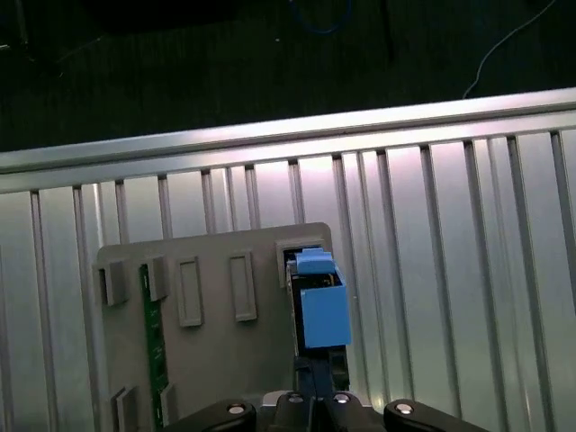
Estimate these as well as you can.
Can you measure the spot at (254, 234) to the dark floor at (181, 73)? -> roughly 39.5 in
Can you measure the spot at (212, 49) to the spot at (488, 318)? -> roughly 44.0 in
Can you measure the spot at (329, 148) to the spot at (44, 35)? -> roughly 50.4 in
Can you measure the spot at (328, 157) to the spot at (250, 132)? -> roughly 2.9 in
is the spot at (212, 49) behind the spot at (488, 318) depth-wise -> Yes
The dark floor at (181, 73) is how far from the camera? -> It's about 44.5 in away.
does the spot at (44, 35) sit further than 100 in away from the lens -> No
